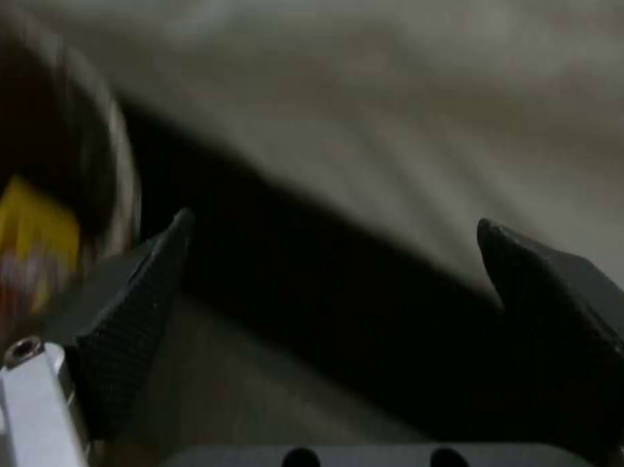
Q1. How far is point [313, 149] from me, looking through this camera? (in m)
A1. 0.23 metres

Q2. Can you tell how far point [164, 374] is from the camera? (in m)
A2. 0.31 metres

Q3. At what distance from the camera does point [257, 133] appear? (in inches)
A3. 10 inches

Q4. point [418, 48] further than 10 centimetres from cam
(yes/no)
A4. Yes

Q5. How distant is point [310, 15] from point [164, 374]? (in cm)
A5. 26 centimetres

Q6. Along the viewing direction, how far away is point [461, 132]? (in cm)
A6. 19 centimetres

